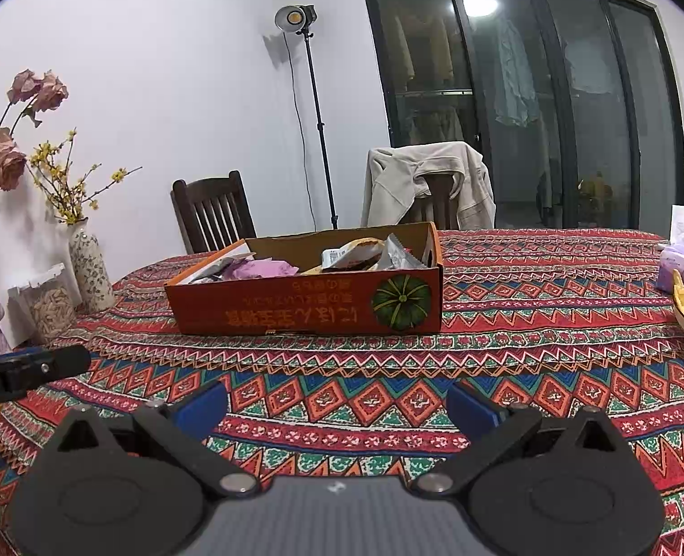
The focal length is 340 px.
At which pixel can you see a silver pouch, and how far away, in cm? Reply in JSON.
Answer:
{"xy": [398, 252], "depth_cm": 33.4}

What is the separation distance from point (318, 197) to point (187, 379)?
1.730m

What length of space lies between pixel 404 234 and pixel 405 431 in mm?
357

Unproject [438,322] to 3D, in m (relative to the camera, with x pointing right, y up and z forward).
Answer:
(0.095, -0.043, 0.317)

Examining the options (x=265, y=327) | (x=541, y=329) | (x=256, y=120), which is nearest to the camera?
(x=541, y=329)

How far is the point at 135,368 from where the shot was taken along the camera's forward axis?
32.5cm

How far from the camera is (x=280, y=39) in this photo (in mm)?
1615

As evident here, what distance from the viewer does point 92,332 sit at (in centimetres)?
44.4

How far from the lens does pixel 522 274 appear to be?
0.437m

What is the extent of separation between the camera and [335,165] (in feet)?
6.212

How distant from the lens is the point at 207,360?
1.080 feet

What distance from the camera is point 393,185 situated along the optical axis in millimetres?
1332

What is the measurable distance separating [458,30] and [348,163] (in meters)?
1.210

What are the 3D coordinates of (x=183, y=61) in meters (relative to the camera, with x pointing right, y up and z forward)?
(-0.578, 0.824, 0.957)

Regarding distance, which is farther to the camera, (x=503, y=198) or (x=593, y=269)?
(x=503, y=198)

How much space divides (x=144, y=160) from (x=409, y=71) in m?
1.742

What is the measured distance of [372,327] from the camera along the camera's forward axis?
0.335 meters

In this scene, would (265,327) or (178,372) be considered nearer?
(178,372)
